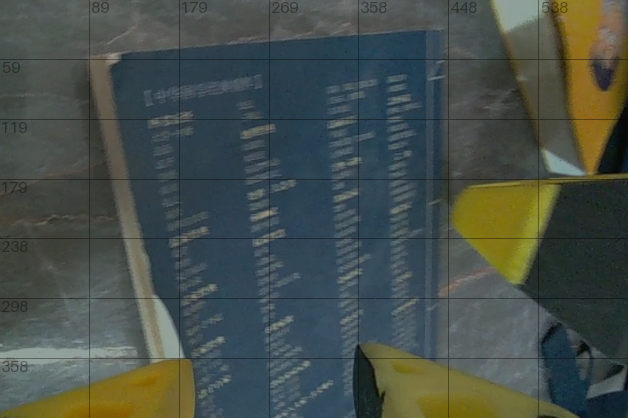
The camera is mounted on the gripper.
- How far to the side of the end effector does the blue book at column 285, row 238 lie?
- Right: 3 millimetres
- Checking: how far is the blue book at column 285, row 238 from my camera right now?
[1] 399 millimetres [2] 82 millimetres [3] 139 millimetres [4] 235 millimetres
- [3]
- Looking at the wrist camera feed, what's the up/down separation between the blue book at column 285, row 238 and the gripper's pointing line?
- Up: 2 millimetres
